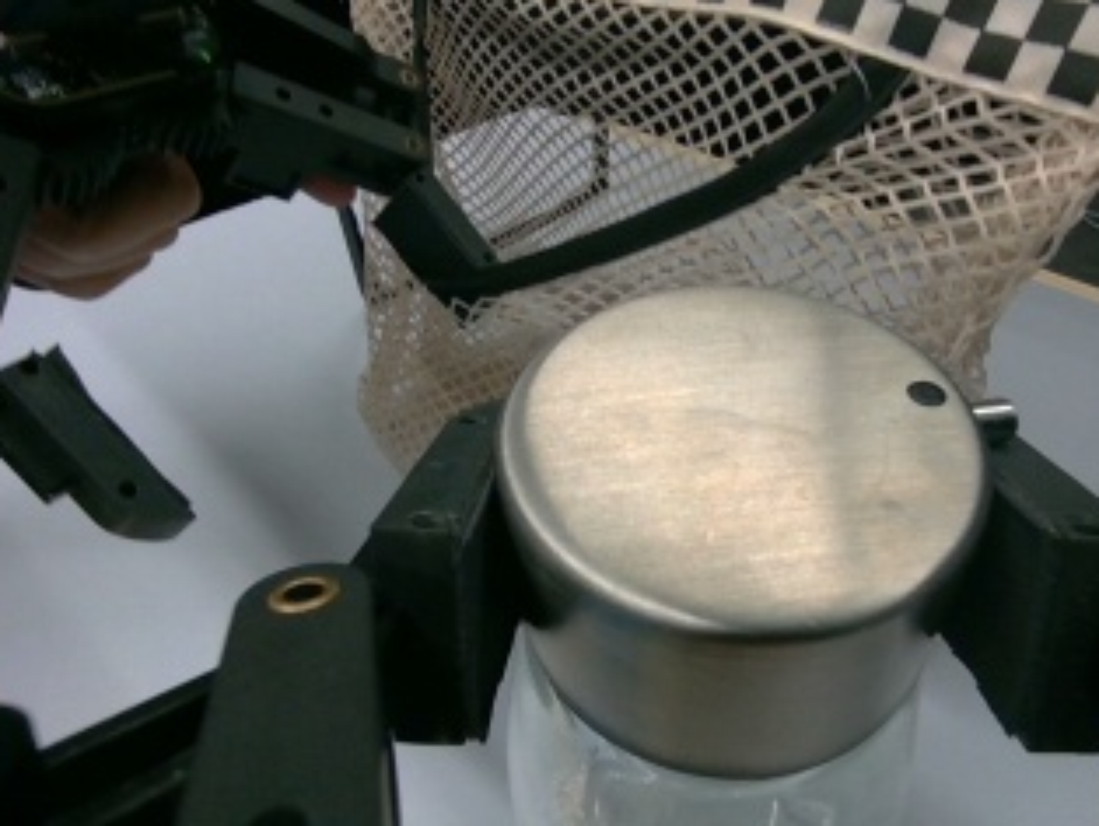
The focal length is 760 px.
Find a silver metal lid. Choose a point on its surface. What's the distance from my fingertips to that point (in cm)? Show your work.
Where the fingertips would meet: at (709, 464), depth ≈ 11.2 cm
Silver metal lid: at (740, 449), depth ≈ 7.2 cm
Forward = object depth − fingertip depth = 7.2 − 11.2 = -4.0 cm
Right of the fingertips ≈ 0.0 cm
Down from the fingertips ≈ -0.4 cm
Distance = √(forward² + right² + down²) = √((-4.0)² + 0.0² + (-0.4)²) = 4.0 cm
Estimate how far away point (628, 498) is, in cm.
6.8
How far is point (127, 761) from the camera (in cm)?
6.0
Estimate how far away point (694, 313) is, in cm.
8.7
